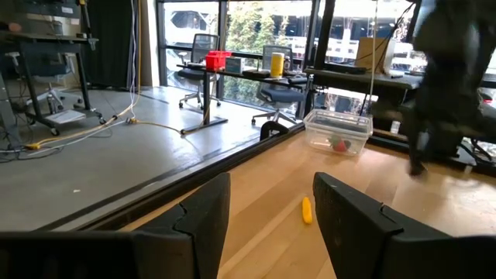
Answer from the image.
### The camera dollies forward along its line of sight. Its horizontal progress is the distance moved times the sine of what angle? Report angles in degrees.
67 deg

